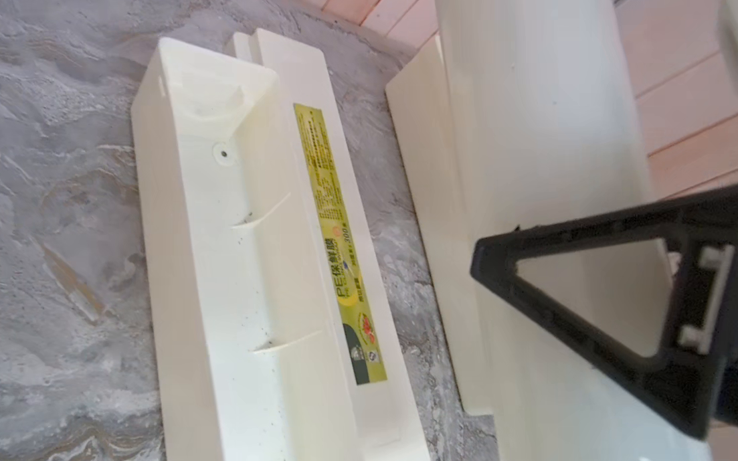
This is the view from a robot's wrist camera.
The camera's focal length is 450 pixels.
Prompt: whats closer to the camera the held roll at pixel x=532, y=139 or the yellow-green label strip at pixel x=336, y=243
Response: The held roll.

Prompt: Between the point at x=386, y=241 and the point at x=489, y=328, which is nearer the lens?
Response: The point at x=489, y=328.

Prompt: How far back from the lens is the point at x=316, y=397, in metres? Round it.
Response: 0.27 metres.

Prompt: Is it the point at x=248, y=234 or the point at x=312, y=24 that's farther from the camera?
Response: The point at x=312, y=24.

